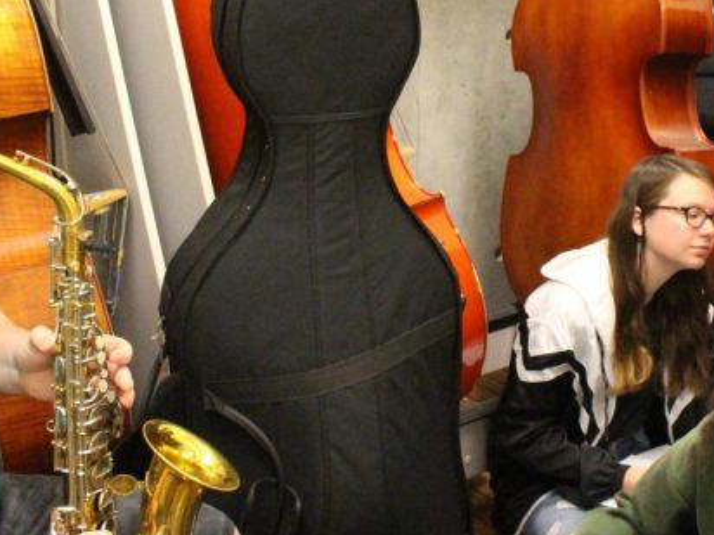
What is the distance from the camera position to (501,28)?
3084mm

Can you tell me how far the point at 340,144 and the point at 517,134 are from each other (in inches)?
57.7

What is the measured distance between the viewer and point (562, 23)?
2.65 meters

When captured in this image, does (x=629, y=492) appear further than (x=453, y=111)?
No

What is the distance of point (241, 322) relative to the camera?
1.75 meters

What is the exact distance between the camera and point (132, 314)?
87.4 inches

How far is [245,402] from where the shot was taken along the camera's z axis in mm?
1767

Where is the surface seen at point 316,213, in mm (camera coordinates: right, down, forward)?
(-51, -69, 1775)

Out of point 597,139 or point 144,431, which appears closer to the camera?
point 144,431

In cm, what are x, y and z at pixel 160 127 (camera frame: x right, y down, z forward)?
(-31, -22, 222)

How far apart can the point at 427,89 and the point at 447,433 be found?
125 centimetres

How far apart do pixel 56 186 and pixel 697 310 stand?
118 centimetres

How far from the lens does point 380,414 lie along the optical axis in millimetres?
1808

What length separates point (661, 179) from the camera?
7.28 feet

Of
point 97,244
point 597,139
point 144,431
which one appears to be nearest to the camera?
point 144,431

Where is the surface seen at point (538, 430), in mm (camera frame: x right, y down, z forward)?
(299, 269, 2293)

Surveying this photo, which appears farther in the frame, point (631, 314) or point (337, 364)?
point (631, 314)

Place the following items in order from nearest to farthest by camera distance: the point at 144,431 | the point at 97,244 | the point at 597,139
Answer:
the point at 144,431 → the point at 97,244 → the point at 597,139

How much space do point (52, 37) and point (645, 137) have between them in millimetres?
1138

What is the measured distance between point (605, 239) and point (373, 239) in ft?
2.17

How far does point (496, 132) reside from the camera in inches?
124

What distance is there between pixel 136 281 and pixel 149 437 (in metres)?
0.64

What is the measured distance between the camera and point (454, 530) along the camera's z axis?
74.2 inches
